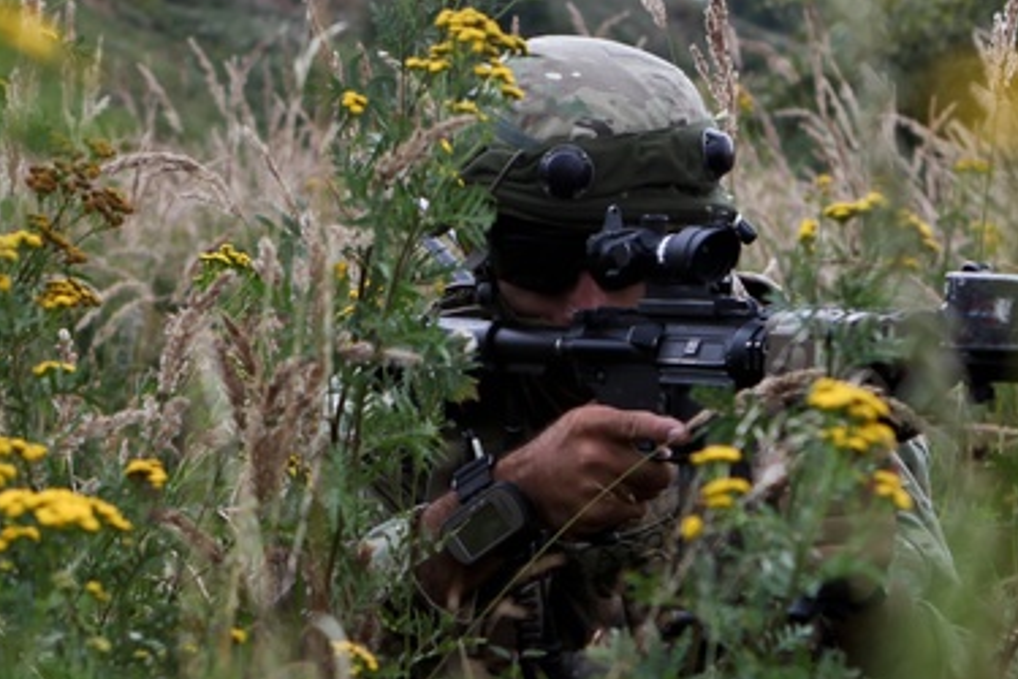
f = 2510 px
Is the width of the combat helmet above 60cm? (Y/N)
N
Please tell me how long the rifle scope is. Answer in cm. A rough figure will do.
It measures roughly 15cm.
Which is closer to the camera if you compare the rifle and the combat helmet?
The rifle is nearer the lens.
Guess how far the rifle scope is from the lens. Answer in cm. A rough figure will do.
Estimated at 225cm.
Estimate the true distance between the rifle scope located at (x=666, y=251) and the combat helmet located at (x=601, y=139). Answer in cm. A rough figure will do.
I'd say 36cm.
